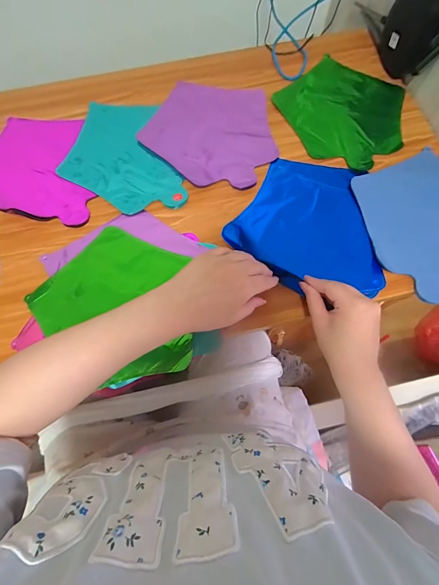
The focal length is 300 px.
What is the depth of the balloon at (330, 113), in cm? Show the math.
Edges: (325, 55), (393, 152)
True size ≈ 21.3 cm
Size in the image = √((393 - 325)² + (152 - 55)²) = 118 px
Depth = focal length × true size / size in the image = 300 × 21.3 / 118 = 54.2 cm
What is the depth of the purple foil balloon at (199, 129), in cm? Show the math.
Edges: (136, 137), (273, 138)
True size ≈ 23.8 cm
Size in the image = √((273 - 136)² + (138 - 137)²) = 137 px
Depth = focal length × true size / size in the image = 300 × 23.8 / 137 = 52.1 cm
